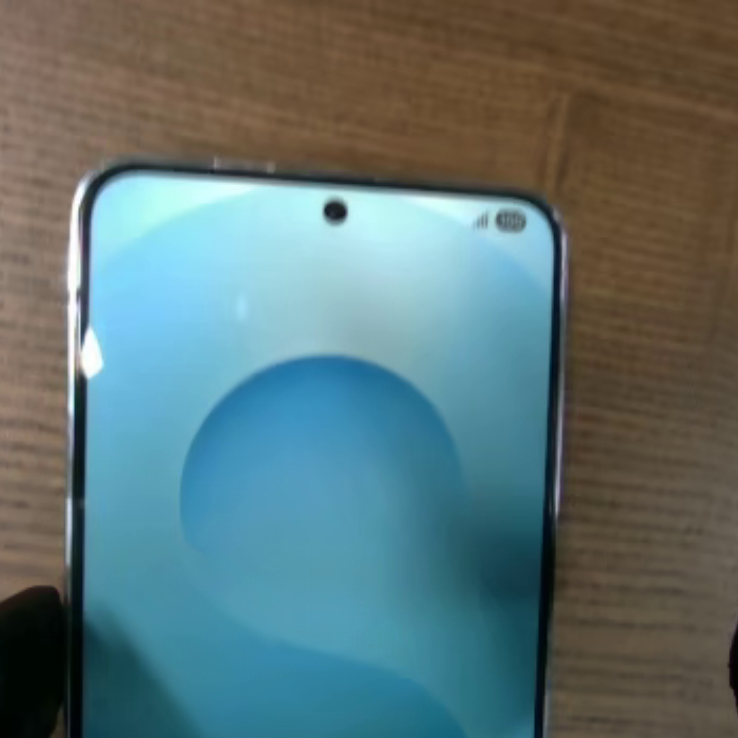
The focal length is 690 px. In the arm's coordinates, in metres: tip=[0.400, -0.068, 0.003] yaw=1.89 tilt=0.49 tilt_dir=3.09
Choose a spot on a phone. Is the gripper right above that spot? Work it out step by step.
Phone: at (314, 314)
Going straight down, the gripper lands at: (393, 603)
Offset right in the image ≈ -0.012 m
Offset up in the image ≈ 0.043 m
Image right, in the arm's axes = (cos(yaw), sin(yaw)) = (cos(1.89), sin(1.89)) = (-0.314, 0.949)
Image up, in the arm's axes = (-sin(yaw), cos(yaw)) = (-0.949, -0.314)
Move = offset right × image right + offset up × image up = -0.012 × (-0.314, 0.949) + 0.043 × (-0.949, -0.314) = (-0.037, -0.025) m
Target = tip + move = (0.400, -0.068) + (-0.037, -0.025) = (0.363, -0.093) m
Length of the move = √((-0.037)² + (-0.025)²) = 0.045 m
Lined up (within 0.02 m)? 0.045 ≥ 0.02, so no
